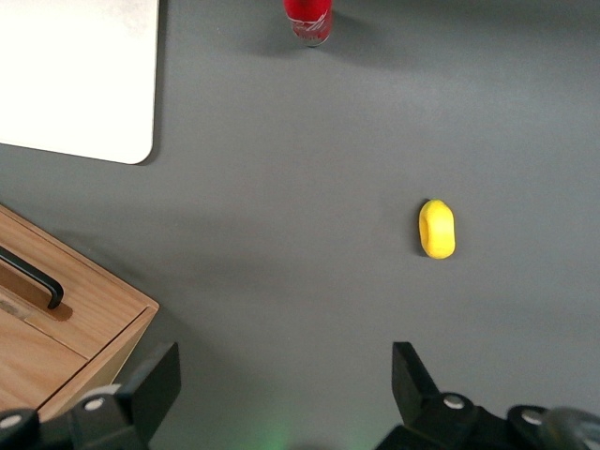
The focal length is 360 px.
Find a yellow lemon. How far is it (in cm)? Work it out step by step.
Location: (436, 217)
Edge pixels: (434, 200), (438, 258)
Span in pixels = sqrt((438 - 434)^2 + (258 - 200)^2) = 58 px
Physical span: about 8.2 cm
Distance = focal length * physical span / span in pixels = 360 * 8.2 / 58 = 50.9 cm
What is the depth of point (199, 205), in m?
0.551
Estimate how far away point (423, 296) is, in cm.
57.5
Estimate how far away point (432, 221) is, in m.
0.498
